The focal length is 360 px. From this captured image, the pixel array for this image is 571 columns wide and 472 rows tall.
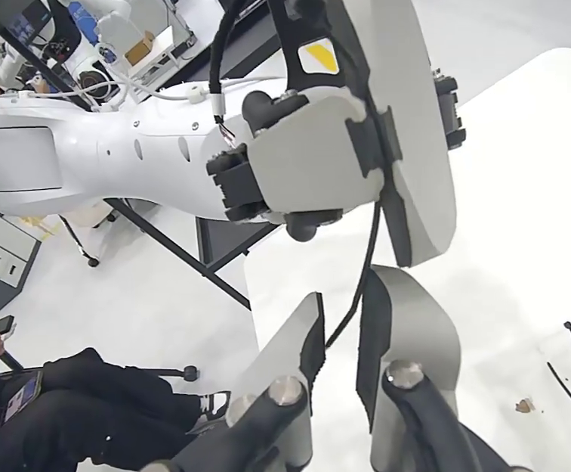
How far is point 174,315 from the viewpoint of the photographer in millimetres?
1685

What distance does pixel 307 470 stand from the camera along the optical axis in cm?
34.9

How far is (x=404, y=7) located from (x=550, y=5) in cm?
229.6

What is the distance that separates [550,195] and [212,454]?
43.3 cm

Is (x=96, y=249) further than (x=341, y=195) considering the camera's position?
Yes

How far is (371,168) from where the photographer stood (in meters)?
0.085

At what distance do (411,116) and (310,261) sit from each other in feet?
1.468

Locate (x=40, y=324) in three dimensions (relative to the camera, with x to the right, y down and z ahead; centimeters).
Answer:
(-142.7, 52.3, 232.9)

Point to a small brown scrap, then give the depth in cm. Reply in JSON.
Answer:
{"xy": [523, 408], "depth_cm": 26.6}

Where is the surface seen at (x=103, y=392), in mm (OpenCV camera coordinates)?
(-451, 390, 957)

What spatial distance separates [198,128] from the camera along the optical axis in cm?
27.8

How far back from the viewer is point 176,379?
1.440 metres

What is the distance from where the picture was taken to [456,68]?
174.8cm

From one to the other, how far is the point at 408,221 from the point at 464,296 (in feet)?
1.036

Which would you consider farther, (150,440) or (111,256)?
(111,256)

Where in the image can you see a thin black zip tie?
(367, 252)

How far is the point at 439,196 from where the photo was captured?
9.4cm

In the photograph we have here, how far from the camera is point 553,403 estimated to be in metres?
0.254
